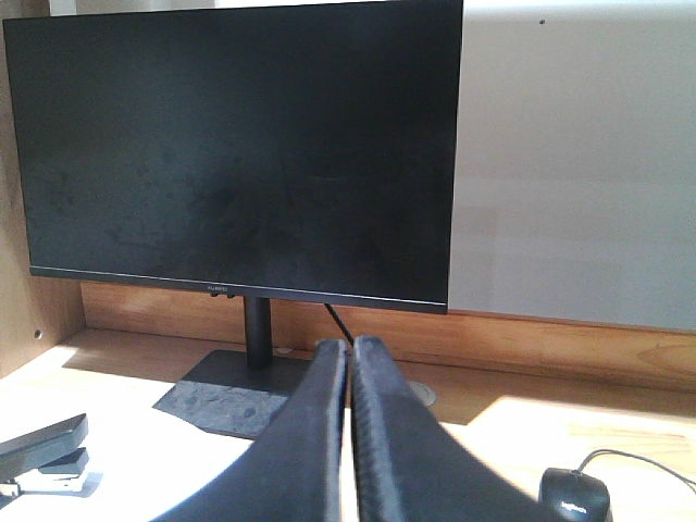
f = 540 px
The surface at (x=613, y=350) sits 73.1 centimetres from the camera.
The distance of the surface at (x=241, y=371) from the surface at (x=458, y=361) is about 31.5 centimetres.
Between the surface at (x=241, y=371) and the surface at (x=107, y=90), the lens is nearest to the surface at (x=107, y=90).
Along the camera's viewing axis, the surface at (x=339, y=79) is 55.5 centimetres out.
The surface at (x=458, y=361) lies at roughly 78.7 centimetres from the camera.
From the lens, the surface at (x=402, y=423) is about 8.1 centimetres away.
